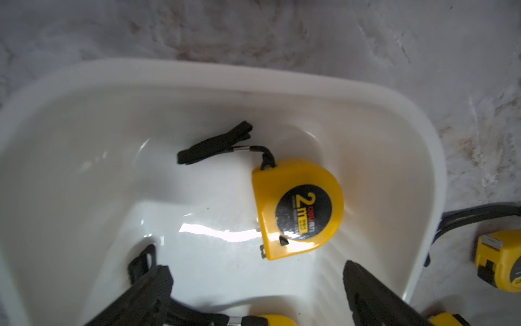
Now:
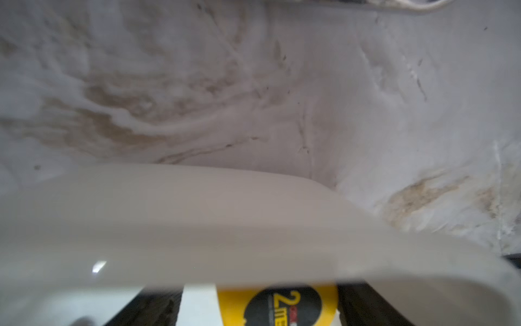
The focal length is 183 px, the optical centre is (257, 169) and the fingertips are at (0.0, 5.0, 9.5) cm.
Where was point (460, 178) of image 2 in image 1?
[443, 128]
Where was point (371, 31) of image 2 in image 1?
[365, 11]
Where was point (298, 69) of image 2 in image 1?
[315, 40]
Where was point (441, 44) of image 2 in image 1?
[418, 20]
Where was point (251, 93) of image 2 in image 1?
[282, 57]
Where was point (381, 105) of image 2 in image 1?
[375, 66]
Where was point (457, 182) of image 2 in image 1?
[441, 131]
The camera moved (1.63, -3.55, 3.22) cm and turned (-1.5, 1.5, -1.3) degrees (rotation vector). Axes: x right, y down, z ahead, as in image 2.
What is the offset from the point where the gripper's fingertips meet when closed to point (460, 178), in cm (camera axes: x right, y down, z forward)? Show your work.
Same point in image 1: (443, 128)
Lens distortion: small
With the camera's turn undone = (443, 128) rotated by (1.5, -1.5, 1.3) degrees = (435, 128)
Parallax in y = 128 − 178 = -50 px
Pixels from centre = 128 − 169 = -41 px
Depth = (focal length × move down − pixels from centre × move ahead) / parallax = (183 × (-3.55) − (-41) × 3.22) / (-50) = (-649.65 − (-132.02)) / (-50) = -517.63 / (-50) = 10.4 cm
Right of the camera = (x − centre x) × depth / focal length = (460 − 257) × 10.4 / 183 = 11.5 cm
Down from the camera = (y − centre y) × depth / focal length = (178 − 169) × 10.4 / 183 = 0.5 cm
From the fingertips = (right, down, depth) − fingertips = (11.5, 0.5, 10.4) − (0.0, 5.0, 9.5) = (11.5, -4.5, 0.9) cm
Would closing now pinch that exact spot? no
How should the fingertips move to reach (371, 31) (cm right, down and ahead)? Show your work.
Same point in image 1: (365, 11)
Lens distortion: small, but non-square pixels can throw off triangulation
Depth ≈ 7.7 cm
Right of the camera ≈ 4.8 cm
Down from the camera ≈ -5.4 cm
From the fingertips = (right, down, depth) − fingertips = (4.8, -5.4, 7.7) − (0.0, 5.0, 9.5) = (4.8, -10.4, -1.8) cm
Would closing now pinch that exact spot? no
